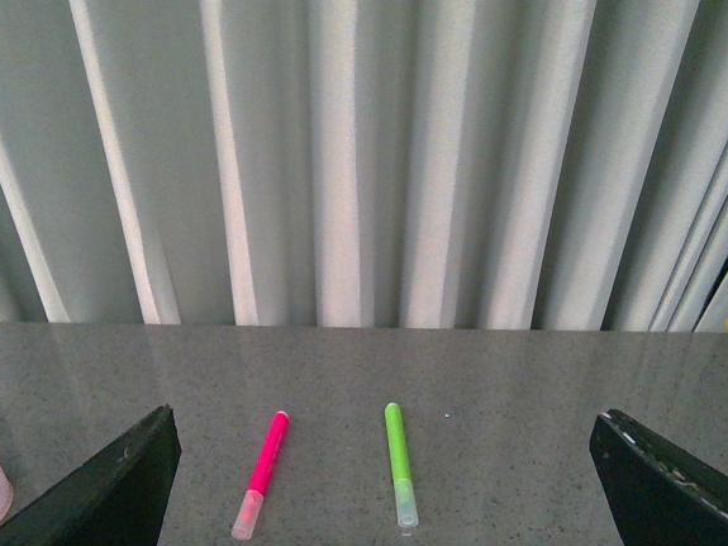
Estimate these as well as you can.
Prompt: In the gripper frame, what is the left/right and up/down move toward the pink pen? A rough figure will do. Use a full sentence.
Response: For the TCP to aim directly at the pink pen, the required in-plane correction is 7 cm to the left and 26 cm down.

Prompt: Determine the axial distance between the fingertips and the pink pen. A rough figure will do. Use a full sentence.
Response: The along-axis distance from the fingertips to the pink pen works out to 22 cm.

